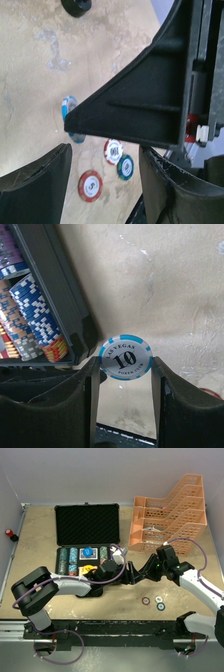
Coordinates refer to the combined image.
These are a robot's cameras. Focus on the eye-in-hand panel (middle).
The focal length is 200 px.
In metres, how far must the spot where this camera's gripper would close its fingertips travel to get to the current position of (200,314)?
0.09

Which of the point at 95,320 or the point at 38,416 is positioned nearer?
the point at 38,416

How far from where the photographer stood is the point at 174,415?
66 millimetres

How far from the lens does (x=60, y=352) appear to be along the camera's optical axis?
0.24 m

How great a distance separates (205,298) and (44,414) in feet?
0.54

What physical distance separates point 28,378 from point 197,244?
0.583 ft

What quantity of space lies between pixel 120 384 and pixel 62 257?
18.3 centimetres

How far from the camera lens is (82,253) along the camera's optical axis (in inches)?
9.00

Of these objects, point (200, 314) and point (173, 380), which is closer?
point (173, 380)

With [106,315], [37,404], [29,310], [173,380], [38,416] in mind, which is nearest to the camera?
[38,416]

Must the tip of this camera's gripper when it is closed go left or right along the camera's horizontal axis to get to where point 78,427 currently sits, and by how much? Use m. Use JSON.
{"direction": "left", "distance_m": 0.023}

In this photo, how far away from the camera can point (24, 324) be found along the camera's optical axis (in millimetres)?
259

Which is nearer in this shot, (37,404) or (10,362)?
(37,404)

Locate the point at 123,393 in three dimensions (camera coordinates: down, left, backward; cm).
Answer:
(8.5, -1.7, -30.0)

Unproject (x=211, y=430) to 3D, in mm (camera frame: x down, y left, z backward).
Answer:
(22, -23, -44)

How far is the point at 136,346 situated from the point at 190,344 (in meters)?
0.09

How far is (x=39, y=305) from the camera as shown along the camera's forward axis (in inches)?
8.70

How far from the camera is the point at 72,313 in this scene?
23.1cm

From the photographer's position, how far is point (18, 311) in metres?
0.26

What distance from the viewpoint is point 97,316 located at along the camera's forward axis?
0.26 m

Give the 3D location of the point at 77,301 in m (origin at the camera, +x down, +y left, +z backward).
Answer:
(-0.039, 0.039, -0.239)

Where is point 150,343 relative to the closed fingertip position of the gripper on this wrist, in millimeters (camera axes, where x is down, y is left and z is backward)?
(-9, -34, -80)

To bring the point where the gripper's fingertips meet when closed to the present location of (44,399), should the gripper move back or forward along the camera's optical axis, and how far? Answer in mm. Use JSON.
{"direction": "back", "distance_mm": 76}

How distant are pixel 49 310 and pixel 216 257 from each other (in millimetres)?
170

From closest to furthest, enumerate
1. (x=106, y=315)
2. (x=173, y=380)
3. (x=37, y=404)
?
1. (x=37, y=404)
2. (x=173, y=380)
3. (x=106, y=315)

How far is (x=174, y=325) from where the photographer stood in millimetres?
201

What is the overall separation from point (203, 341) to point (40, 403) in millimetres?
167
